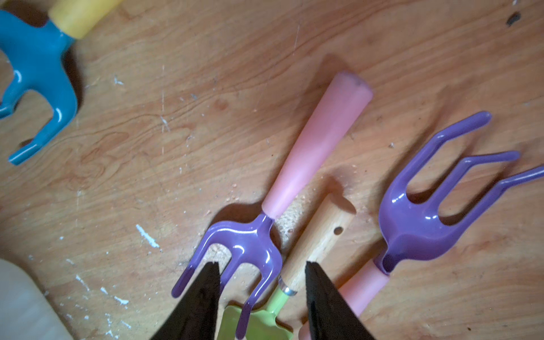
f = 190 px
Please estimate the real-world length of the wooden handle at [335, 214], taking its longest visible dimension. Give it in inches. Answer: 3.3 in
